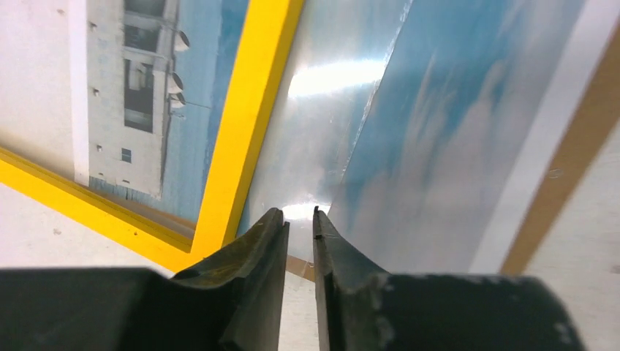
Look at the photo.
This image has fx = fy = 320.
Can you tell if pixel x=324, y=246 is closer to the camera than pixel x=350, y=210? Yes
Roughly how far is pixel x=350, y=210 from pixel x=388, y=153 in the actual scene? Roughly is fine. 41 millimeters
Please compute the straight-line distance between pixel x=159, y=53 and pixel x=452, y=90. Roughly is fine. 174 millimeters
Which lies at a shorter distance from the camera: pixel x=452, y=90 or pixel x=159, y=53? Pixel x=452, y=90
depth from camera for pixel x=436, y=85
Roughly is fine. 160 millimeters
